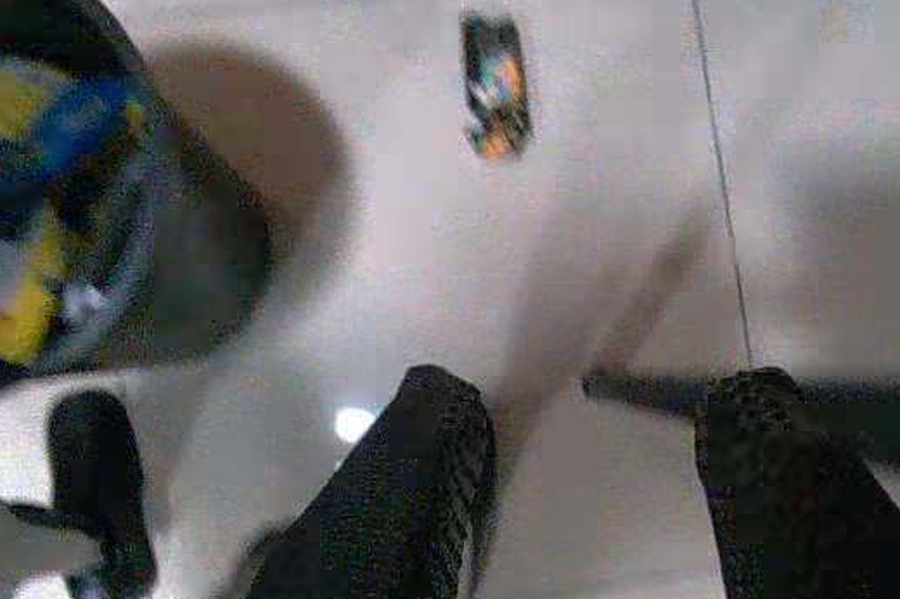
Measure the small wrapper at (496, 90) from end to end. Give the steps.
Physical size ≈ 12.6 cm
Opposite edges: (491, 16), (501, 160)
Size in the image = √((501 - 491)² + (160 - 16)²) = 144 px
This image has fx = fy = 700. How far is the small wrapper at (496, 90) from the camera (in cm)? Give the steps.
Distance from the camera = focal length × physical size / size in the image = 700 × 12.6 / 144 = 61.2 cm
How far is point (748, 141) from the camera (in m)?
0.64
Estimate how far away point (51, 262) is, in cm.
41.5
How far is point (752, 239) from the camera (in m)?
0.64
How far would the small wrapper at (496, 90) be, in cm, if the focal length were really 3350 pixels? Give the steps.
Distance from the camera = focal length × physical size / size in the image = 3350 × 12.6 / 144 = 293.1 cm
